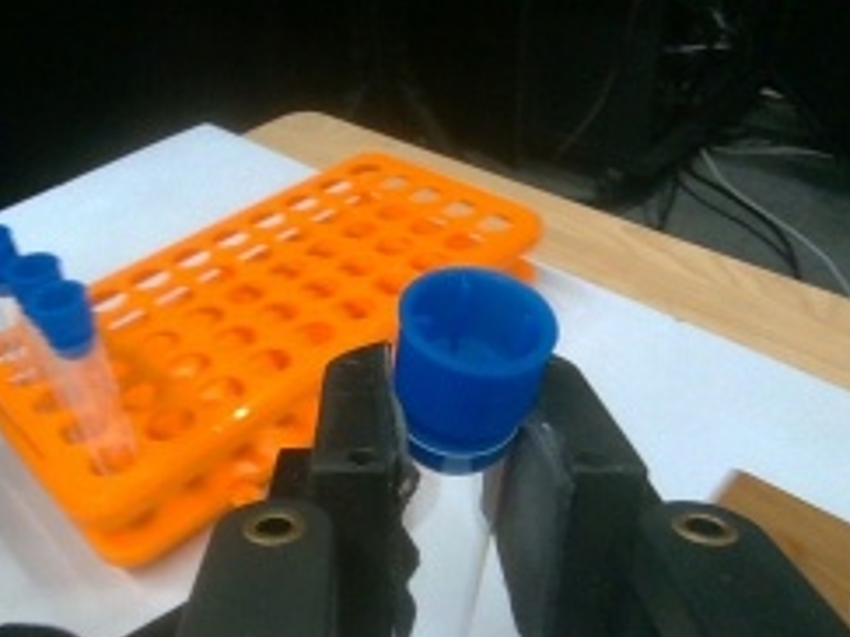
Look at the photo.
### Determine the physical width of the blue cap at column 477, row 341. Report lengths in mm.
approximately 15 millimeters

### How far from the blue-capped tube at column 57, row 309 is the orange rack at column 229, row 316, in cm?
approximately 10.8 centimeters

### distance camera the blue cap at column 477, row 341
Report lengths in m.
approximately 0.086 meters

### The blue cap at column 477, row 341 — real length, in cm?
approximately 2.3 centimeters

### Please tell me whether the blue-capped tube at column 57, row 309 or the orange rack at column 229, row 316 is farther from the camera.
the orange rack

